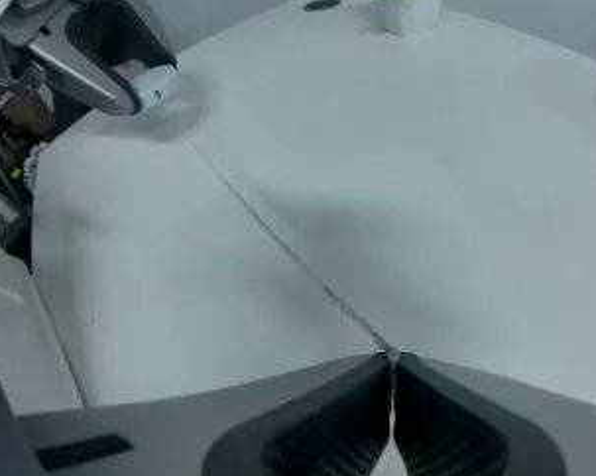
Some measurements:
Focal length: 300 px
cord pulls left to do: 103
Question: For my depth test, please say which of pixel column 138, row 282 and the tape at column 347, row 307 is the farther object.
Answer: pixel column 138, row 282

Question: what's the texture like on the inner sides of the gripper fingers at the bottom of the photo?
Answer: they're dark with a fine ridged or grid-like texture.

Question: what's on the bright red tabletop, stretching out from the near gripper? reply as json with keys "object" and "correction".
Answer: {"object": "a thin cord", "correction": "the tabletop is white, not bright red"}

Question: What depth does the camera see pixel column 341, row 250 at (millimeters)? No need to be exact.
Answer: 177

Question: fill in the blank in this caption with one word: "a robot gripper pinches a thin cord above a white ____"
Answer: table

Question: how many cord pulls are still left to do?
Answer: there are 103 cord pulls left to do.

